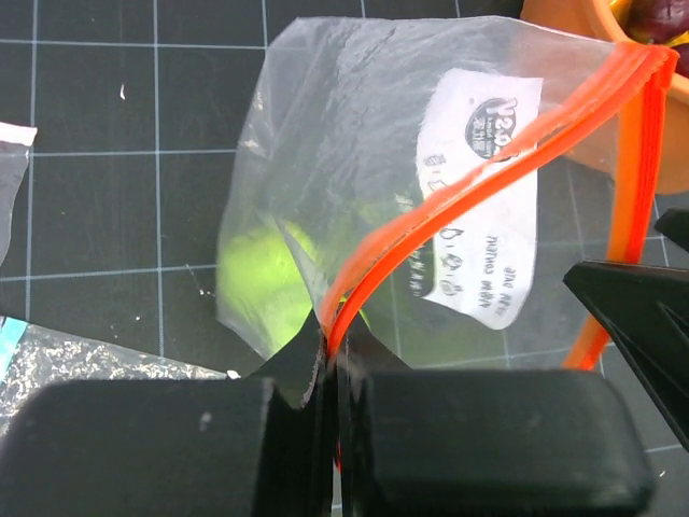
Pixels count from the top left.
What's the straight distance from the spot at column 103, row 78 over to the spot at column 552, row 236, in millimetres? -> approx 466 millimetres
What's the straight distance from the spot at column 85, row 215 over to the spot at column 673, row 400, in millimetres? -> approx 412 millimetres
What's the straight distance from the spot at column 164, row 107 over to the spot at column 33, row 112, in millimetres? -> approx 109 millimetres
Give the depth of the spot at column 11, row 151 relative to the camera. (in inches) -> The spot at column 11, row 151 sits about 14.1 inches away.
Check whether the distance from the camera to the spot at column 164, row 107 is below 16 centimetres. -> No.
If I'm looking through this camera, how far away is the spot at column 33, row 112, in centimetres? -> Approximately 36.9 centimetres.
